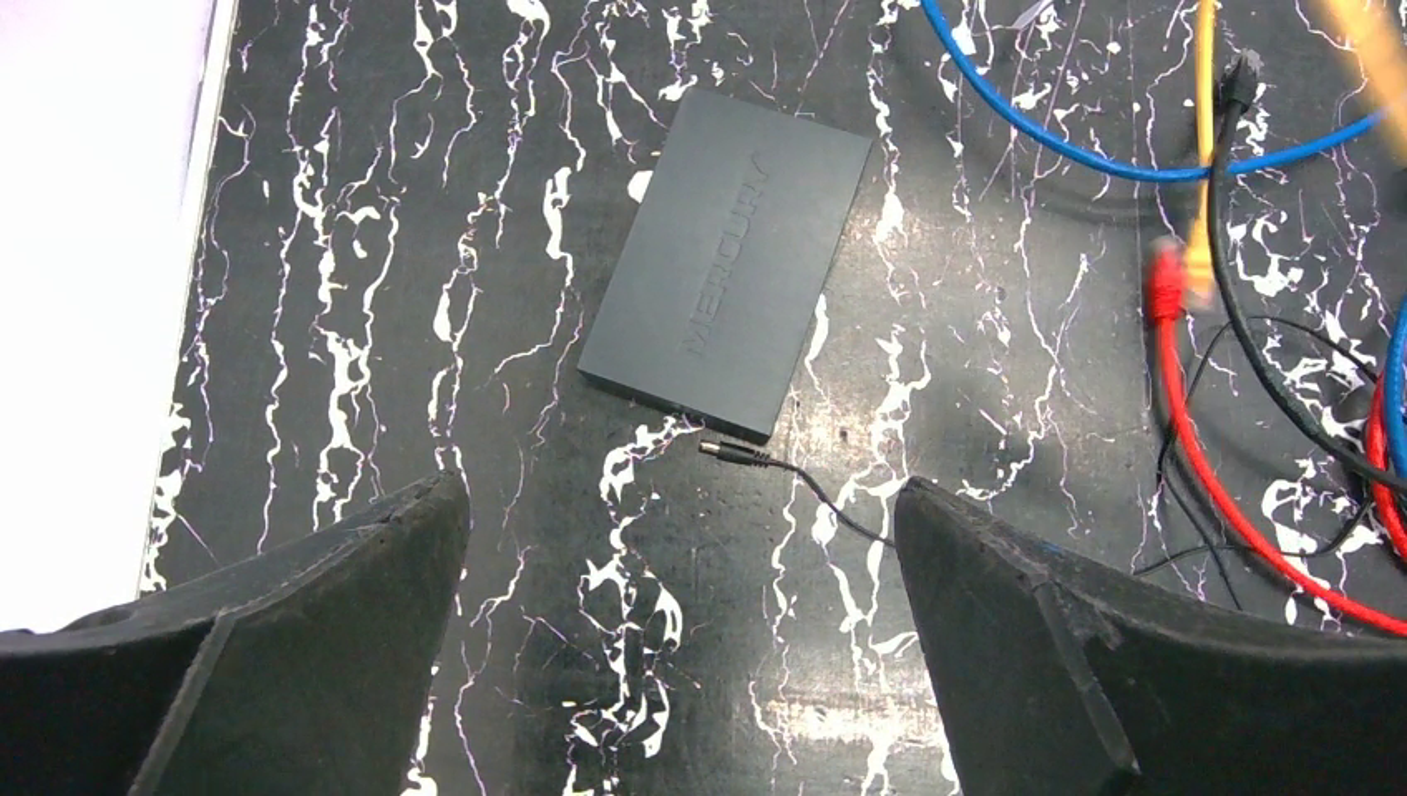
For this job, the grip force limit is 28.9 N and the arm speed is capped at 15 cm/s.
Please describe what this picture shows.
A dark Mercury box lies on a black surface with white streaks, with a thin black power plug next to it, blue, yellow, red and black cables on the right, and two dark gripper fingers at the bottom.
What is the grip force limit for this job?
The grip force limit is 28.9 N.
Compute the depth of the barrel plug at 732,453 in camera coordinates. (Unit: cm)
35.7 centimetres
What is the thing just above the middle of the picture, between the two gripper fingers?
A dark Mercury box, likely a network switch
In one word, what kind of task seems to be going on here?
Cabling
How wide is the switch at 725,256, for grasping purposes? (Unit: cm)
9.8 centimetres
